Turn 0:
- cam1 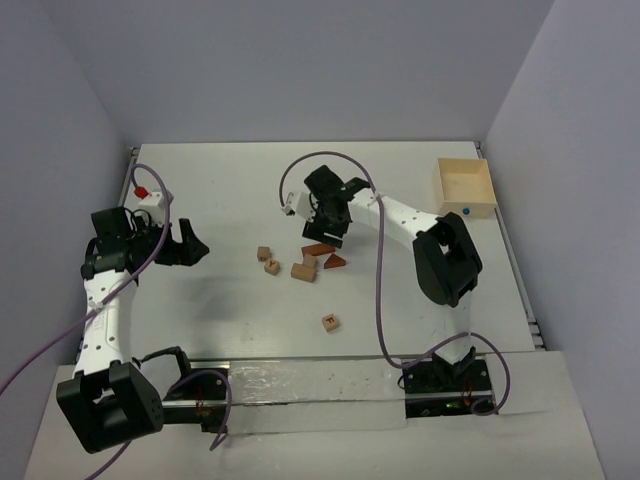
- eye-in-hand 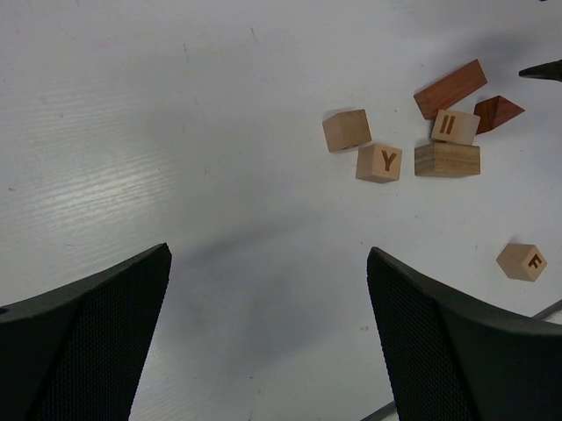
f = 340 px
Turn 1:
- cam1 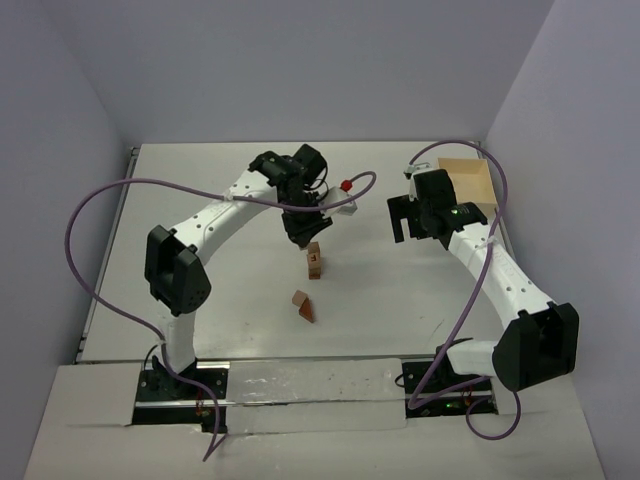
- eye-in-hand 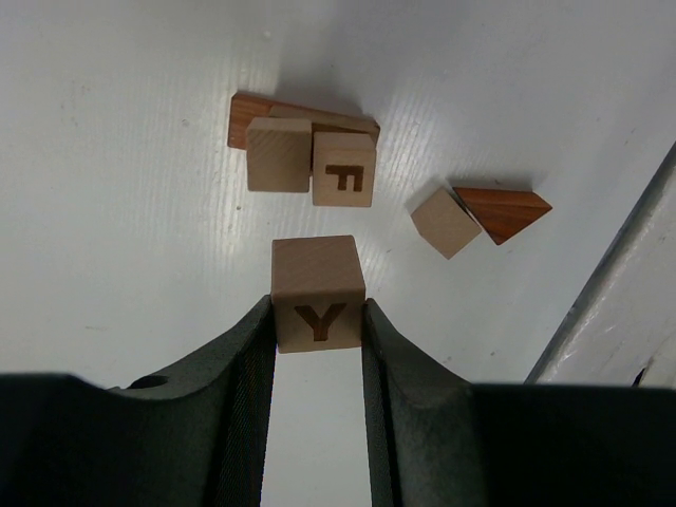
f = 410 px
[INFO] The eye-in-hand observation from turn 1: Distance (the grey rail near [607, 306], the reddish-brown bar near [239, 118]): 0.32m
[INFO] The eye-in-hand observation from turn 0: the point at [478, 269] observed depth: 0.38m
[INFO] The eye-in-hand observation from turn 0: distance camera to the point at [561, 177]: 0.43m
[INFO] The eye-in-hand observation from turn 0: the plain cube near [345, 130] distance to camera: 0.30m
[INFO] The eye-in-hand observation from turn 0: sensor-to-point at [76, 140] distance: 0.26m
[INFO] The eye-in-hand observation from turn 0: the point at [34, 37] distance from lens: 0.25m
